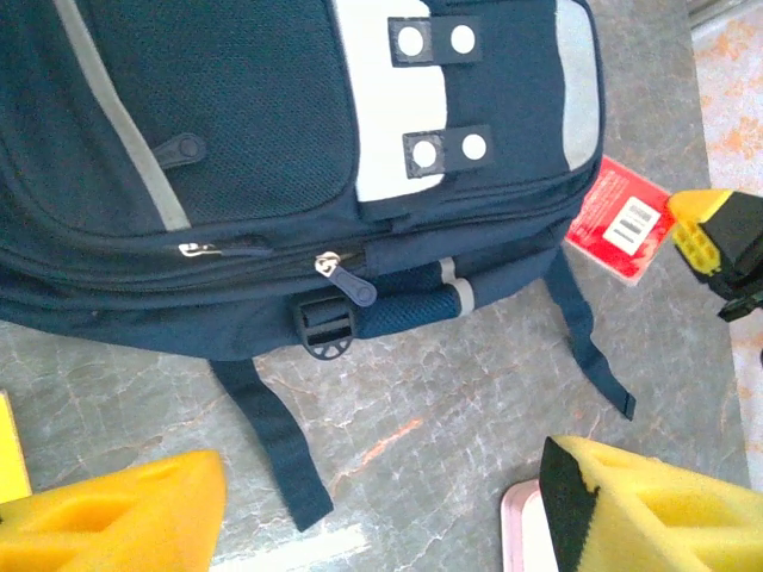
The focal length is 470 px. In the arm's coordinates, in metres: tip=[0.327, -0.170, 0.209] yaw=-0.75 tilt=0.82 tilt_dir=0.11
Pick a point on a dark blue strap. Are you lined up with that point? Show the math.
Dark blue strap: at (303, 491)
Going straight down, the gripper lands at: (179, 394)
Error right in the picture ~ 0.072 m
Error up in the picture ~ -0.061 m
Picture right, in the arm's axes = (cos(yaw), sin(yaw)) = (cos(-0.75), sin(-0.75)) = (0.732, -0.682)
Picture up, in the arm's axes = (-sin(yaw), cos(yaw)) = (0.682, 0.732)
Move = error right * picture right + error up * picture up = 0.072 * (0.732, -0.682) + (-0.061) * (0.682, 0.732) = (0.011, -0.094) m
Goal = tip + move = (0.327, -0.170) + (0.011, -0.094) = (0.338, -0.264) m
Distance to move = sqrt(0.011**2 + (-0.094)**2) = 0.095 m
Lined up (within 0.02 m)? 0.095 >= 0.02, so no
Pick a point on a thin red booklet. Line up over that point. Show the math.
Thin red booklet: at (621, 227)
Going straight down, the gripper lands at: (179, 394)
Error right in the picture ~ 0.298 m
Error up in the picture ~ 0.115 m
Picture right, in the arm's axes = (cos(yaw), sin(yaw)) = (cos(-0.75), sin(-0.75)) = (0.732, -0.682)
Picture up, in the arm's axes = (-sin(yaw), cos(yaw)) = (0.682, 0.732)
Move = error right * picture right + error up * picture up = 0.298 * (0.732, -0.682) + 0.115 * (0.682, 0.732) = (0.297, -0.119) m
Goal = tip + move = (0.327, -0.170) + (0.297, -0.119) = (0.624, -0.289) m
Distance to move = sqrt(0.297**2 + (-0.119)**2) = 0.320 m
Lined up already (within 0.02 m)? 0.320 >= 0.02, so no
